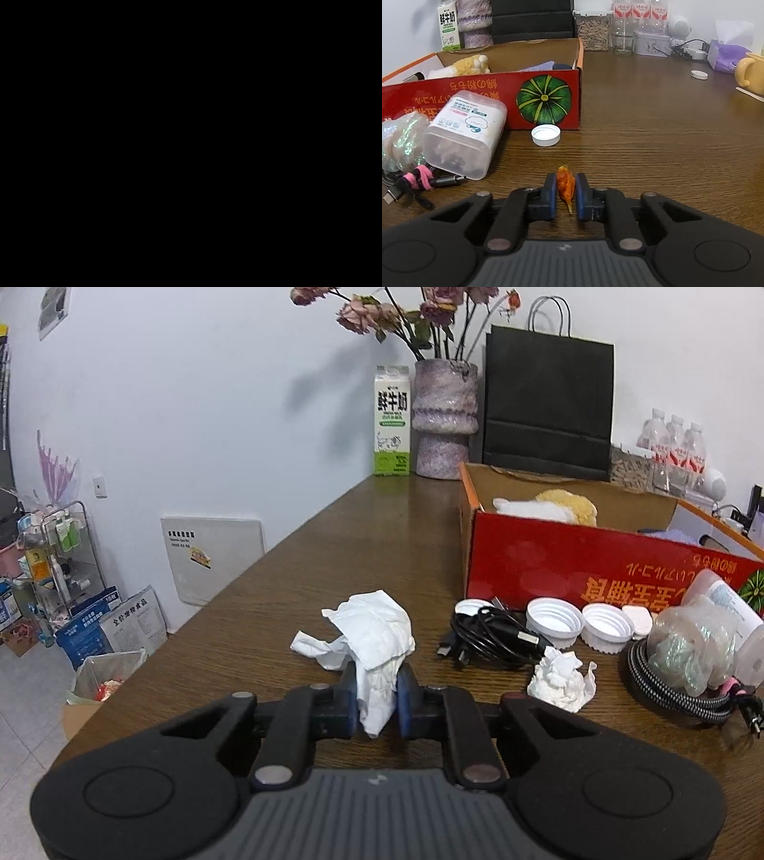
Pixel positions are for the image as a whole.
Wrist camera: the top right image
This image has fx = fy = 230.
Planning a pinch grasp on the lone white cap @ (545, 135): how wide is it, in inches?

It measures about 1.2 in.

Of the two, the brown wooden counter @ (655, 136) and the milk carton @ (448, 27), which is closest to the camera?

The brown wooden counter is closest.

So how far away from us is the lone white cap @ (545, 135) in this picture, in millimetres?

I'd estimate 234 mm.

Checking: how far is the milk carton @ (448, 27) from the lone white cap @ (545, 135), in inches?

Approximately 26.9 in.

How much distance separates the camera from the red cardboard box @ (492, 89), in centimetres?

Looks like 23.1 cm.

